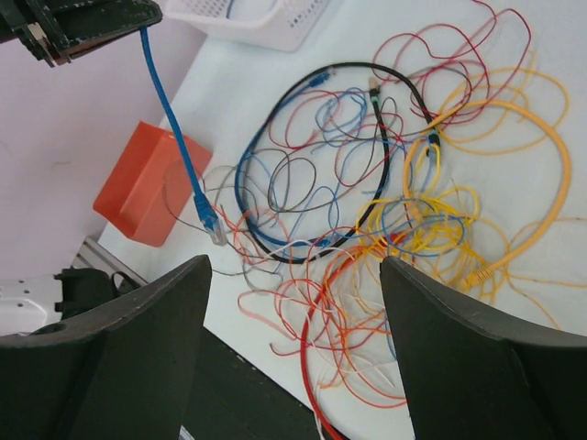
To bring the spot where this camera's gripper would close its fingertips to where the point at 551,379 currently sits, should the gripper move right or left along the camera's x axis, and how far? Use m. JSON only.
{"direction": "right", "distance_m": 0.037}

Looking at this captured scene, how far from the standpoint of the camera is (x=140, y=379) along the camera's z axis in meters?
0.084

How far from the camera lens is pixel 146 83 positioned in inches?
30.47

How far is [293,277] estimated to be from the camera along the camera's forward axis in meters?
0.462

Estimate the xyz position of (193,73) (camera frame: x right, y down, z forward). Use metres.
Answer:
(-0.225, -0.322, 0.773)

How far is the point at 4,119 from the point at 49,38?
0.492 m

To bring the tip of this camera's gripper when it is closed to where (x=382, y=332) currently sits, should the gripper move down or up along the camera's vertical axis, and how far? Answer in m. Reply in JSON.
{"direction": "down", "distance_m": 0.099}

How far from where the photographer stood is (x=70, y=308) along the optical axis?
453 mm

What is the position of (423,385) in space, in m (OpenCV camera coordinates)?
(0.036, 0.046, 0.101)

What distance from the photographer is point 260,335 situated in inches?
18.09

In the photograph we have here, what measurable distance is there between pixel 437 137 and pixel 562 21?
7.04 inches

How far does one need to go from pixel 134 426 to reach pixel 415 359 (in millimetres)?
78

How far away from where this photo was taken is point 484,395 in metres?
0.067

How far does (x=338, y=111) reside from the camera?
1.697 ft

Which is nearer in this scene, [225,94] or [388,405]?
[388,405]

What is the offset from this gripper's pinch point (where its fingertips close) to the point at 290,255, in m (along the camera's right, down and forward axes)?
(-0.008, 0.027, 0.325)

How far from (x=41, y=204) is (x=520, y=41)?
0.829 meters

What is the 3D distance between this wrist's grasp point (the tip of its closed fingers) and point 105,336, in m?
0.088

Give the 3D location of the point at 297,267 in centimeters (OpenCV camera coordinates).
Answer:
(0.0, 5.8, 46.3)

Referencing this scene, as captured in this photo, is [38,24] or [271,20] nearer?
[38,24]

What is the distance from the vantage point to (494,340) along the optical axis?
64mm

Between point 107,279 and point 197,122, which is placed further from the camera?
point 197,122

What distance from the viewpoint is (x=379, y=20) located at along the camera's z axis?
1.764 ft

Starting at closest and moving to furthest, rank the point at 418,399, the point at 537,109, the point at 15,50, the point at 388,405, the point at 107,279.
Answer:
the point at 418,399 → the point at 388,405 → the point at 537,109 → the point at 107,279 → the point at 15,50

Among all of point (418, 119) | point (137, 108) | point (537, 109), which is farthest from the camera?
point (137, 108)

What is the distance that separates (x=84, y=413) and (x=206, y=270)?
7.9 centimetres

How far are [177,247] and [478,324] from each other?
581mm
